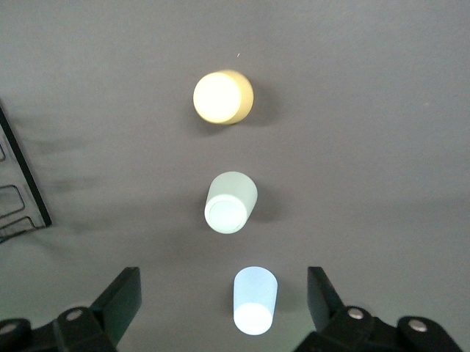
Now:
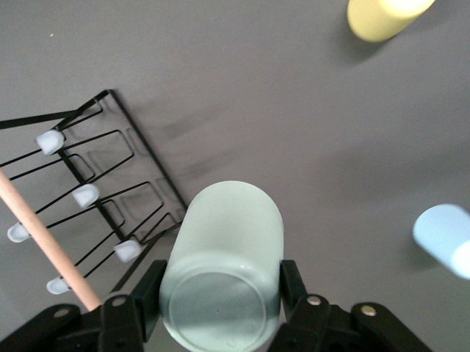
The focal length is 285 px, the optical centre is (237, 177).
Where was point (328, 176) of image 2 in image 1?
[169, 220]
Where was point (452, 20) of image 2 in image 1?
[277, 125]
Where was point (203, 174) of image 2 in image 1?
[66, 191]
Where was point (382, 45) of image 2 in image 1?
[224, 128]
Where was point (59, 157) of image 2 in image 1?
out of view
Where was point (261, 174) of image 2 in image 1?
[114, 204]
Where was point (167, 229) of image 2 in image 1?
[27, 230]
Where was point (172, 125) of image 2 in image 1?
[45, 142]
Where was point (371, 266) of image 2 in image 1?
[196, 303]
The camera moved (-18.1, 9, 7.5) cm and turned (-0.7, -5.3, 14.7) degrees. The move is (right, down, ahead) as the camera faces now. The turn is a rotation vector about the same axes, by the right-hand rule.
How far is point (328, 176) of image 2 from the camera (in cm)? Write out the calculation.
Match in image 1: (169, 220)
Lens distortion: small
Corrected for the turn = (169, 220) rotated by (0.7, 5.3, -14.7) degrees = (209, 228)
Shift in x = 209 - 328 = -119 px
Pixels from centre = 209 - 237 = -28 px
Depth = (focal length × move right - pixels from centre × move ahead) / shift = (285 × (-18.1) - (-28) × 7.5) / (-119) = (-5158.5 - (-210)) / (-119) = -4948.5 / (-119) = 41.6 cm
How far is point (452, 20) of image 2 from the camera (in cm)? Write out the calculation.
Match in image 1: (277, 125)
Lens distortion: small
Corrected for the turn = (277, 125) rotated by (0.7, 5.3, -14.7) degrees = (289, 109)
Shift in x = 289 - 452 = -163 px
Pixels from centre = 289 - 237 = 52 px
Depth = (focal length × move right - pixels from centre × move ahead) / shift = (285 × (-18.1) - 52 × 7.5) / (-163) = (-5158.5 - 390) / (-163) = -5548.5 / (-163) = 34.0 cm
